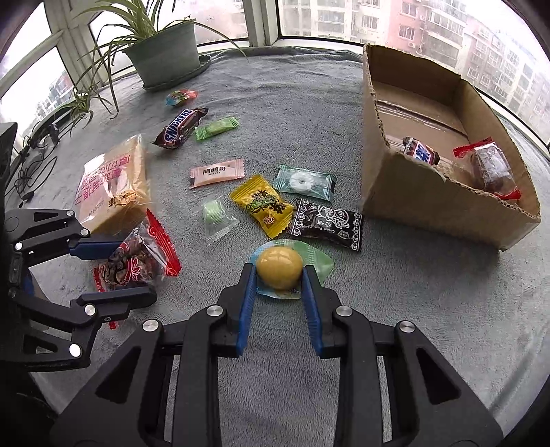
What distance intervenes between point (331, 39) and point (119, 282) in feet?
1.691

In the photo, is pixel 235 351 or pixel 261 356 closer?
pixel 235 351

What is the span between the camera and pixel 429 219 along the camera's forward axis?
4.59 inches

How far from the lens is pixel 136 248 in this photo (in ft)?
0.385

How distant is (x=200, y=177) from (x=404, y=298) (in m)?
0.181

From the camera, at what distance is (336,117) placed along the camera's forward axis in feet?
0.670

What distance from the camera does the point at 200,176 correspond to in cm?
17.3

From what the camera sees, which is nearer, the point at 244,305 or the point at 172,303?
the point at 244,305

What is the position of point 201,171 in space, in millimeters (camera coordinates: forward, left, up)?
(176, 65, 40)

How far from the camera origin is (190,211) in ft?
0.522

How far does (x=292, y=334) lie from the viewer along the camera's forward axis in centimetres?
11.0

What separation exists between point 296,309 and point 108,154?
0.233m

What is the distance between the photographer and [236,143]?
195 millimetres

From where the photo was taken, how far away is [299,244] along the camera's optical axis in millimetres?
135

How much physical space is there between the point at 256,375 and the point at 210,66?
18.55 inches

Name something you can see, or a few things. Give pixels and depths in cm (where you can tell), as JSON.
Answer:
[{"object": "yellow ball snack", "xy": [279, 266], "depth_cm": 11.4}, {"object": "potted plant", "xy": [162, 58], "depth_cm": 24.9}, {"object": "red-ended packet", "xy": [488, 169]}, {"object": "cardboard box", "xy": [413, 193], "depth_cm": 10.3}, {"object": "Snickers", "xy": [421, 151], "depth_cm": 13.3}]

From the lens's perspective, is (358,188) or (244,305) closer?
(244,305)

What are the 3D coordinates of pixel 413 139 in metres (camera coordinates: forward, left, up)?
(0.139, -0.113, 0.064)
